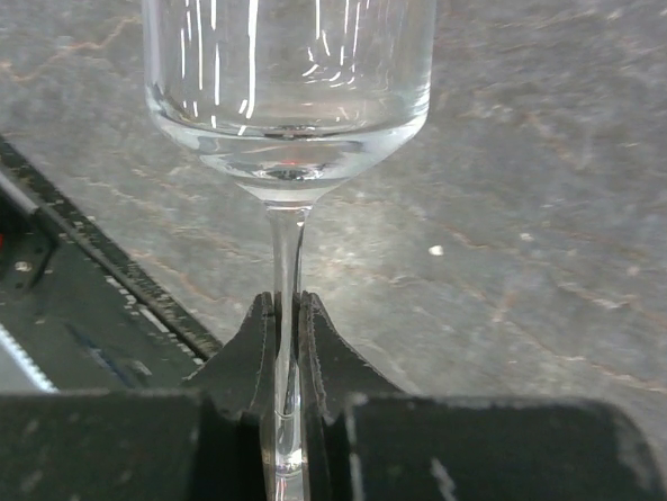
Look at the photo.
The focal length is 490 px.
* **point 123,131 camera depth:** 42.7 centimetres
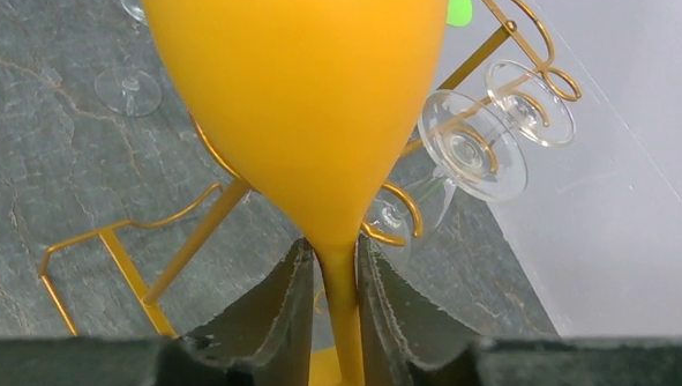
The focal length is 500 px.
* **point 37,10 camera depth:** 57.5 centimetres
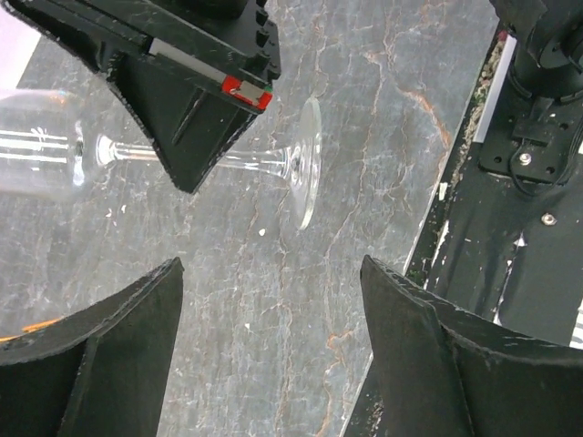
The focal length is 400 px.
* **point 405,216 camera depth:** 37.4 centimetres
